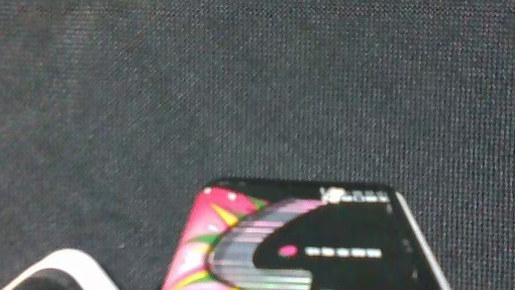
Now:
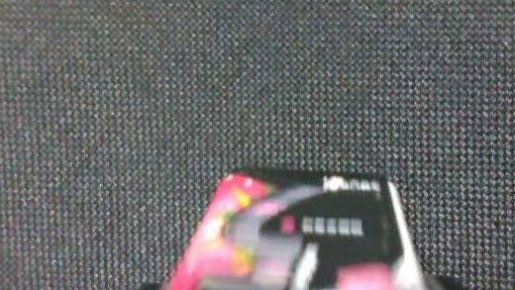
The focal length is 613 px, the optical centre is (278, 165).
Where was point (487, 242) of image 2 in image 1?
out of view
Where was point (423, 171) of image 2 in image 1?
[491, 85]
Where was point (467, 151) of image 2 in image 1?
out of view
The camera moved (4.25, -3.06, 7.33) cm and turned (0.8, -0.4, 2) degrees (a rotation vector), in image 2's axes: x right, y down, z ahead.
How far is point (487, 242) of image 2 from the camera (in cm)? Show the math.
Same point in image 1: out of view, so can't triangulate
Depth by eye ≈ 15.7 cm
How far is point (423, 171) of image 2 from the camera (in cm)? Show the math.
Same point in image 1: (491, 85)
Lens distortion: small
Corrected for the turn = (491, 85) rotated by (-0.8, 0.4, -2) degrees = (493, 86)
Disparity in y = 86 - 171 = -85 px
Pixels from centre = 86 - 165 = -79 px
Depth = (focal length * move down - pixels from centre * move ahead) / disparity = (613 * (-3.06) - (-79) * 7.33) / (-85) = (-1875.78 - (-579.07)) / (-85) = -1296.71 / (-85) = 15.3 cm
